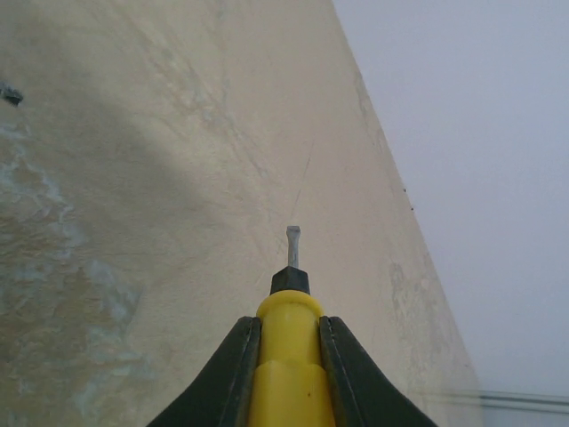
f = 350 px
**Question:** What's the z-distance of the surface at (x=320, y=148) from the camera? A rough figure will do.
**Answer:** 26cm.

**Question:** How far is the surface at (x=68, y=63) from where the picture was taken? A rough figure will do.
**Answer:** 11cm.

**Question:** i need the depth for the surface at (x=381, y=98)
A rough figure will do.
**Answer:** 42cm.

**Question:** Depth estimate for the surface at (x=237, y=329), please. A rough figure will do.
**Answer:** 8cm.

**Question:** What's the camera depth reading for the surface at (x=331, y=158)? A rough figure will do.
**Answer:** 28cm.

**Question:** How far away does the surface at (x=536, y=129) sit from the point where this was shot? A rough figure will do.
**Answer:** 39cm.

